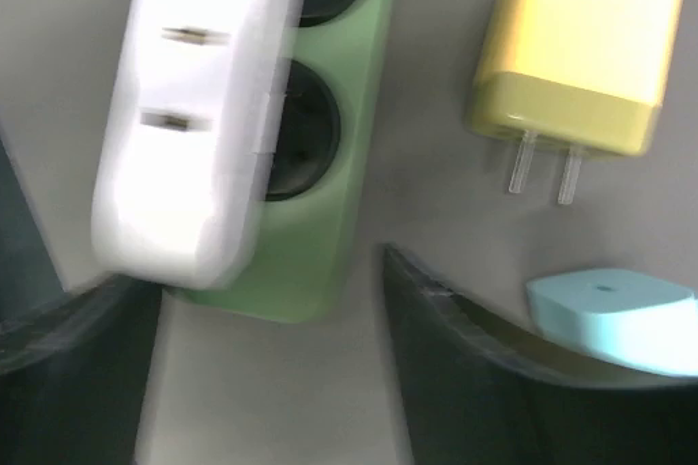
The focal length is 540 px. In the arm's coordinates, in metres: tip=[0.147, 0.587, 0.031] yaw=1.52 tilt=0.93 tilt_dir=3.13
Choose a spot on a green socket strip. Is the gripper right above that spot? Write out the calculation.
Green socket strip: at (291, 280)
Spot straight below the gripper: (273, 254)
Gap right in the picture ≈ 0.005 m
Gap up in the picture ≈ -0.006 m
Picture right, in the arm's axes = (cos(yaw), sin(yaw)) = (cos(1.52), sin(1.52)) = (0.051, 0.999)
Picture up, in the arm's axes = (-sin(yaw), cos(yaw)) = (-0.999, 0.051)
Move = gap right × picture right + gap up × picture up = 0.005 × (0.051, 0.999) + (-0.006) × (-0.999, 0.051) = (0.006, 0.005) m
New position = tip + move = (0.147, 0.587) + (0.006, 0.005) = (0.153, 0.592) m
Length of the move = √(0.006² + 0.005²) = 0.008 m
Lined up (within 0.02 m)? 0.008 < 0.02, so yes
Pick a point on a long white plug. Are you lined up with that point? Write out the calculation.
Long white plug: at (195, 116)
Spot straight below the gripper: (273, 254)
Gap right in the picture ≈ -0.006 m
Gap up in the picture ≈ 0.026 m
Picture right, in the arm's axes = (cos(yaw), sin(yaw)) = (cos(1.52), sin(1.52)) = (0.051, 0.999)
Picture up, in the arm's axes = (-sin(yaw), cos(yaw)) = (-0.999, 0.051)
Move = gap right × picture right + gap up × picture up = -0.006 × (0.051, 0.999) + 0.026 × (-0.999, 0.051) = (-0.026, -0.005) m
New position = tip + move = (0.147, 0.587) + (-0.026, -0.005) = (0.121, 0.582) m
Length of the move = √((-0.026)² + (-0.005)²) = 0.026 m
Lined up (within 0.02 m)? 0.026 ≥ 0.02, so no
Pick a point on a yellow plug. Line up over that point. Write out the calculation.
Yellow plug: at (573, 72)
Spot straight below the gripper: (273, 254)
Gap right in the picture ≈ 0.076 m
Gap up in the picture ≈ 0.047 m
Picture right, in the arm's axes = (cos(yaw), sin(yaw)) = (cos(1.52), sin(1.52)) = (0.051, 0.999)
Picture up, in the arm's axes = (-sin(yaw), cos(yaw)) = (-0.999, 0.051)
Move = gap right × picture right + gap up × picture up = 0.076 × (0.051, 0.999) + 0.047 × (-0.999, 0.051) = (-0.043, 0.078) m
New position = tip + move = (0.147, 0.587) + (-0.043, 0.078) = (0.104, 0.665) m
Length of the move = √((-0.043)² + 0.078²) = 0.089 m
Lined up before the move (within 0.02 m)? 0.089 ≥ 0.02, so no
